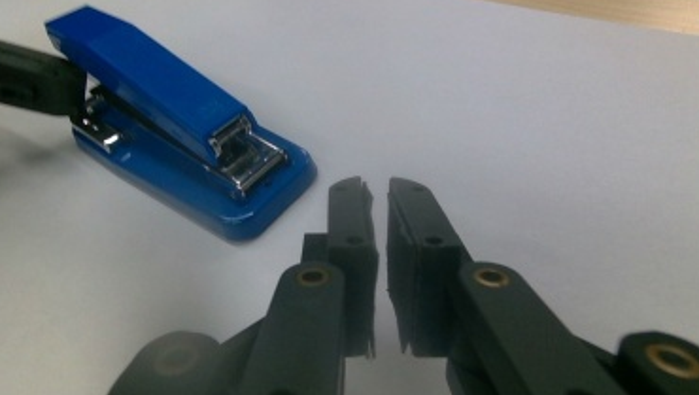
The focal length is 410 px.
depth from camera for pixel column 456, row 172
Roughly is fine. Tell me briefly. From the viewpoint of this photo, pixel column 456, row 172 is 17 centimetres away.
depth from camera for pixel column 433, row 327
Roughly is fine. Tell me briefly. From the viewpoint of this photo, pixel column 433, row 327 is 7 centimetres away.
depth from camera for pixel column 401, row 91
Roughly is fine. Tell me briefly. From the viewpoint of this photo, pixel column 401, row 91 is 21 centimetres away.
